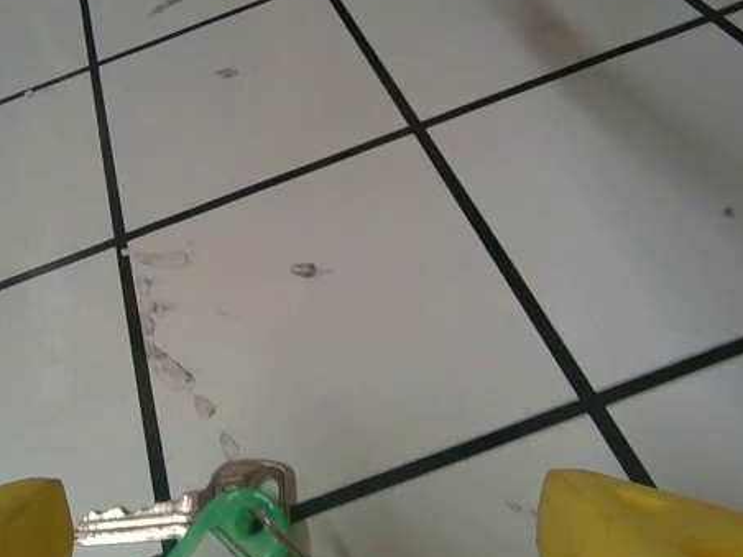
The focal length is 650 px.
The keys @ (230, 515) is the target. How far do I shift sideways and vertically to align (centimetres)? A rough figure will do.
Left: 1 cm, then down: 4 cm

